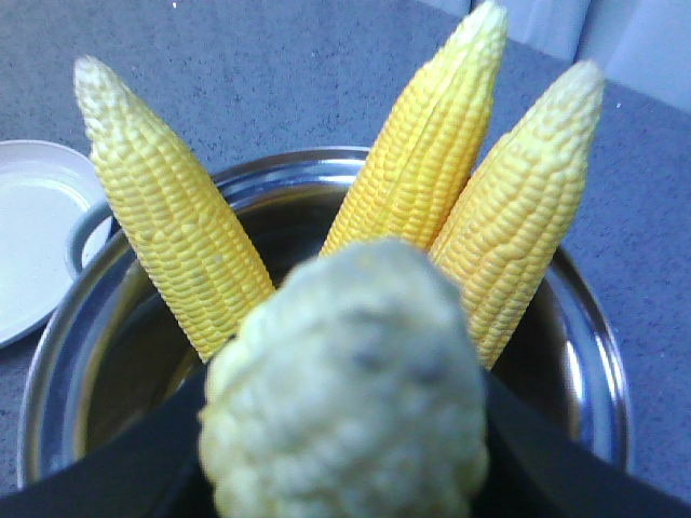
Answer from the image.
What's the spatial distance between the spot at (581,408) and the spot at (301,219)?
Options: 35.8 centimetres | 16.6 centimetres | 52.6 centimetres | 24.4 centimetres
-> 16.6 centimetres
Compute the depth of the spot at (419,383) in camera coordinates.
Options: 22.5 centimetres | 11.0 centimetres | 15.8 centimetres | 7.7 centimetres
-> 7.7 centimetres
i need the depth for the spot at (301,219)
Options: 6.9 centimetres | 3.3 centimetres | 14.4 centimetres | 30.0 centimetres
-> 30.0 centimetres
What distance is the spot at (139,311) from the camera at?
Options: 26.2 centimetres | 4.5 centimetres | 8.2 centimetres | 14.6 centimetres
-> 26.2 centimetres
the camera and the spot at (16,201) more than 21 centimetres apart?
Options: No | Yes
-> Yes
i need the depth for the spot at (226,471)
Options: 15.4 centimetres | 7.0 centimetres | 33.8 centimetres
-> 7.0 centimetres
